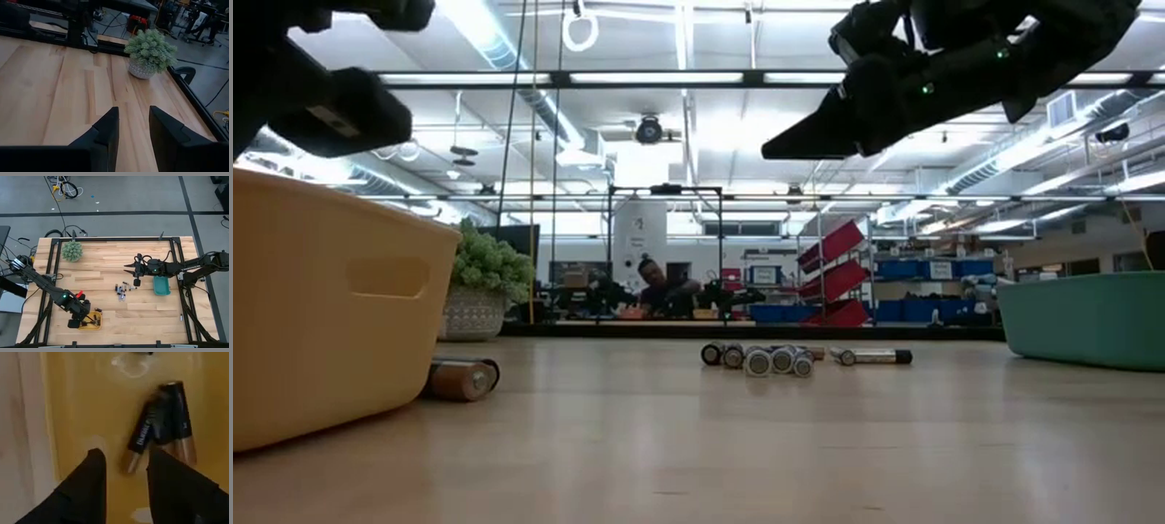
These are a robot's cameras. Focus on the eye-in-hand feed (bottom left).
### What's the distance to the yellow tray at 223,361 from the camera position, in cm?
17.3 cm.

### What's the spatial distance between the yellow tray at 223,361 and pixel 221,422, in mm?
Around 36 mm, point to point.

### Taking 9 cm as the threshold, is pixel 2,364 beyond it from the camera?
yes

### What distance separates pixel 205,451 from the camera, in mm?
Somewhere near 192 mm.

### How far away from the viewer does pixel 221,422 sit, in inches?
Roughly 7.2 in.

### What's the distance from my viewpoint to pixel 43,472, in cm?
I'd say 17.9 cm.

